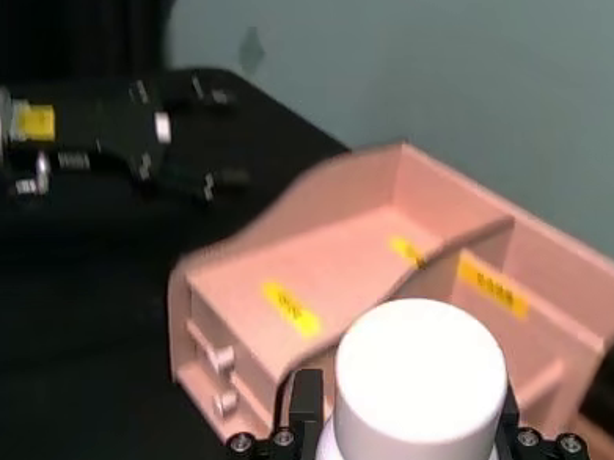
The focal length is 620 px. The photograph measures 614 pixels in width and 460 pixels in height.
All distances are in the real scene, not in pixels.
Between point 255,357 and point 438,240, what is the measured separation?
0.168 meters

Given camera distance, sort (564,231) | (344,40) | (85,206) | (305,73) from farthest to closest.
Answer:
(305,73) → (344,40) → (85,206) → (564,231)

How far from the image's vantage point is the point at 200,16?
0.979 metres

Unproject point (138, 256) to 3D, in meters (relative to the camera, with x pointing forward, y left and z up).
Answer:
(0.533, 0.138, -0.022)

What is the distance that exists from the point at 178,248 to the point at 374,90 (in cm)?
30.2

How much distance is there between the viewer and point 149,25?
102.2 cm

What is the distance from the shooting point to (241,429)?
38.4cm

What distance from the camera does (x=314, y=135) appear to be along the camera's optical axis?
77.2 centimetres

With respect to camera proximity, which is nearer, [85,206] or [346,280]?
[346,280]

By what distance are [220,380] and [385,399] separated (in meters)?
0.286

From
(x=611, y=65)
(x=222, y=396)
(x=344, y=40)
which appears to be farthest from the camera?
(x=344, y=40)

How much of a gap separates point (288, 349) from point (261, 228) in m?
0.092

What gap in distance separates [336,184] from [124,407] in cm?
19.4

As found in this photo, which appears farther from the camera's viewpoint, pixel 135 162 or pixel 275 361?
pixel 135 162

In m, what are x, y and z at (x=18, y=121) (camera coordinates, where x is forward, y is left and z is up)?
(0.401, 0.179, 0.068)

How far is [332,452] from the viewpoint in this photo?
134mm

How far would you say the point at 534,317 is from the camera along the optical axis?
322 mm

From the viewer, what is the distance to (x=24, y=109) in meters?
0.409

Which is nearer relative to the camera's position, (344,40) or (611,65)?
(611,65)

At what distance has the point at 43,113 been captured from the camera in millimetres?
411

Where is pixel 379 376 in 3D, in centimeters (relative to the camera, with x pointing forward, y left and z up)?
(12.2, -1.4, -2.9)

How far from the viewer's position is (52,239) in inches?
21.32

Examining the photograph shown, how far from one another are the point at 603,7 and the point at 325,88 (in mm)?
381
